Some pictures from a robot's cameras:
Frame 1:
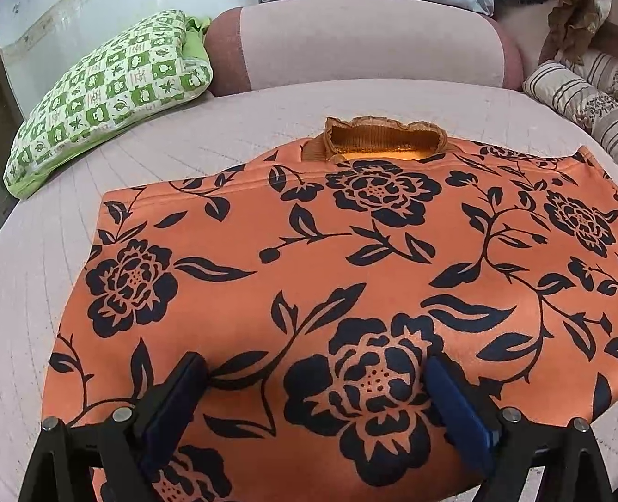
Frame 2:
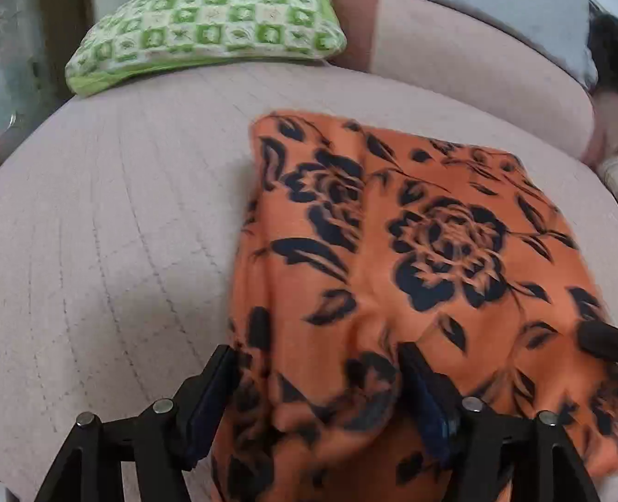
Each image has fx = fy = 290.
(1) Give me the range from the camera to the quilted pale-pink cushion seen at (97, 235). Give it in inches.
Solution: Around 6.6 in.
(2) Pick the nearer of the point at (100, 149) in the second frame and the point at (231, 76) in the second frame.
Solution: The point at (100, 149) in the second frame, I think.
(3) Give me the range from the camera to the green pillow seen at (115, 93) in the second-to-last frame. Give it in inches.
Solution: It's roughly 14.3 in from the lens.
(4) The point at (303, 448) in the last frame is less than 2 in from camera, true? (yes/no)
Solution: No
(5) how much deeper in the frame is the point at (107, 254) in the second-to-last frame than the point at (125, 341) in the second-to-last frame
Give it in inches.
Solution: About 1.9 in.
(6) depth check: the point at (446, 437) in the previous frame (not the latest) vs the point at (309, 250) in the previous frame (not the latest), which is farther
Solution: Looks like the point at (309, 250) in the previous frame (not the latest).
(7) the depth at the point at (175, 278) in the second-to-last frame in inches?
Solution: About 5.8 in from the camera.
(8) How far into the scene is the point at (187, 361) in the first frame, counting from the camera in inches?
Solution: It's 3.8 in away.
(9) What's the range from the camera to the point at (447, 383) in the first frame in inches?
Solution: About 3.3 in from the camera.
